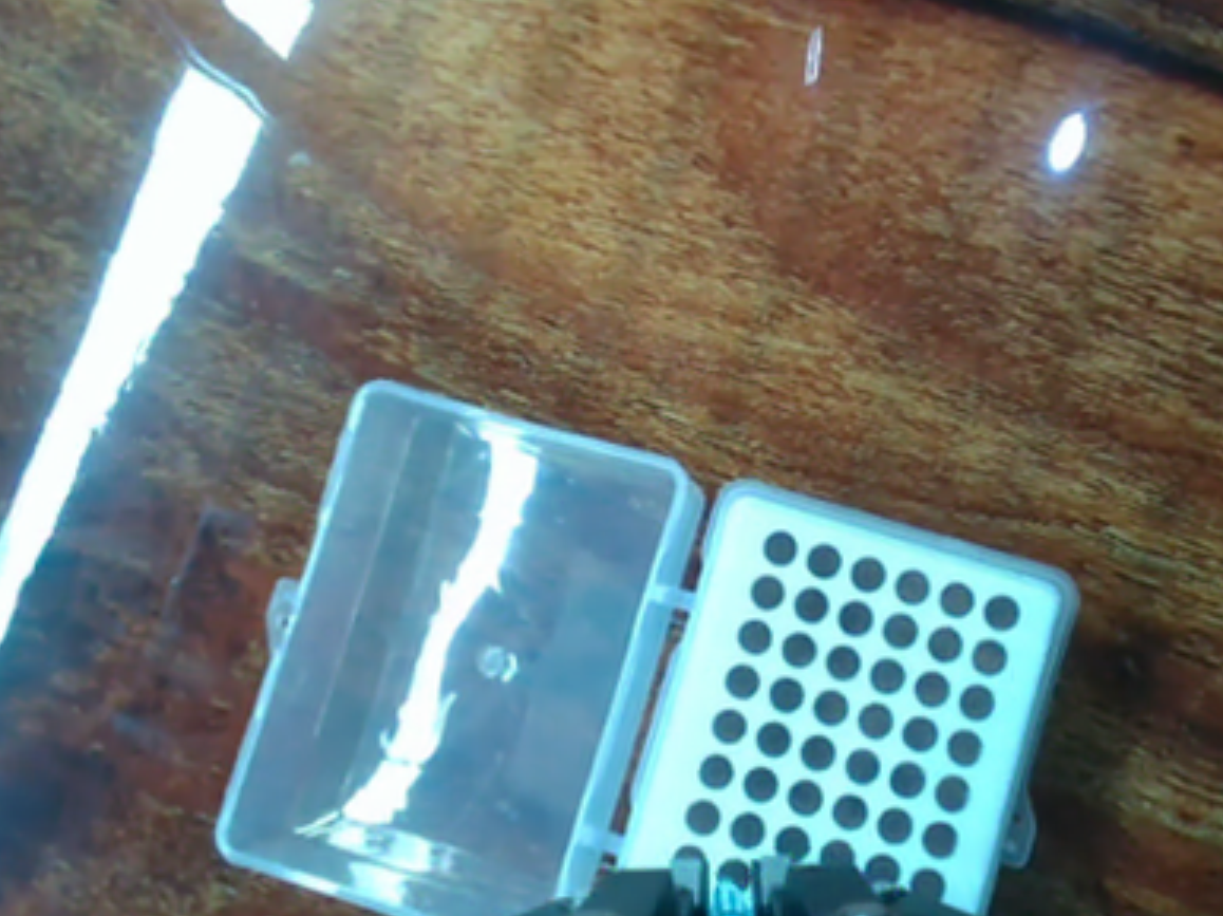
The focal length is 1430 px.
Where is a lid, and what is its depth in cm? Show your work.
Location: (461, 679)
Edge pixels: (390, 912), (542, 429)
Size in the image = √((542 - 390)² + (912 - 429)²) = 506 px
Physical size ≈ 13.0 cm
Distance = focal length × physical size / size in the image = 1430 × 13.0 / 506 = 36.7 cm
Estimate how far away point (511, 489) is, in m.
0.38
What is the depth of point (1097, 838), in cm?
37.4
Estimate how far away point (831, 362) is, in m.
0.39
